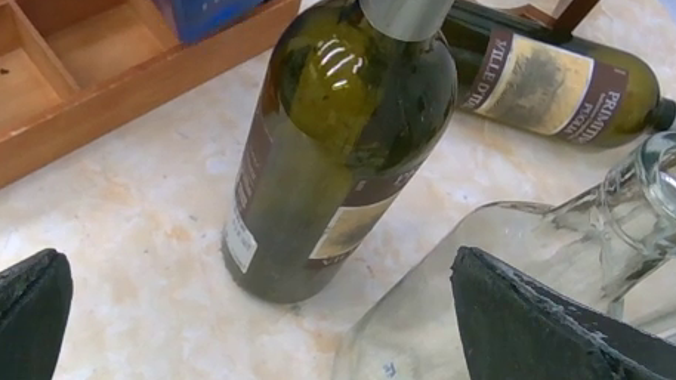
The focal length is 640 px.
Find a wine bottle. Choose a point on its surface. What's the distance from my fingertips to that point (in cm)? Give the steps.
Where the fingertips would meet: at (261, 265), depth ≈ 14.9 cm
Wine bottle: at (358, 90), depth ≈ 22.3 cm
Forward = object depth − fingertip depth = 22.3 − 14.9 = 7.4 cm
Right of the fingertips ≈ 3.2 cm
Down from the fingertips ≈ -5.1 cm
Straight-line distance = √(forward² + right² + down²) = √(7.4² + 3.2² + (-5.1)²) = 9.5 cm
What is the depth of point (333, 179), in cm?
25.0
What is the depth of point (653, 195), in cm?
15.4
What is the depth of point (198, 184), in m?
0.42
